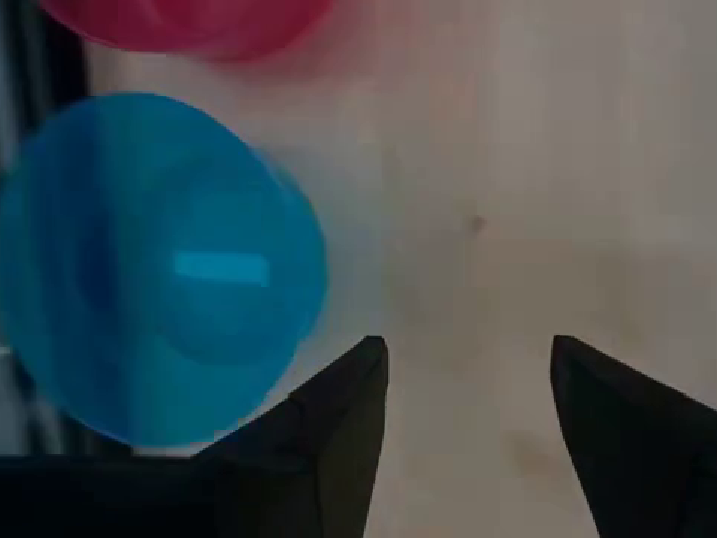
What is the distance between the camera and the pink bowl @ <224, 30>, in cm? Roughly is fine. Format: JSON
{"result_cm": 18}

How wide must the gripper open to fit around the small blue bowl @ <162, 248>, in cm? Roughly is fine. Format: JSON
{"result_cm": 11}

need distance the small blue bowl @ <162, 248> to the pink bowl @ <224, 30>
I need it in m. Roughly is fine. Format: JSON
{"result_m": 0.09}

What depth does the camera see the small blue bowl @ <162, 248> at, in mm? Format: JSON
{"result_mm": 194}

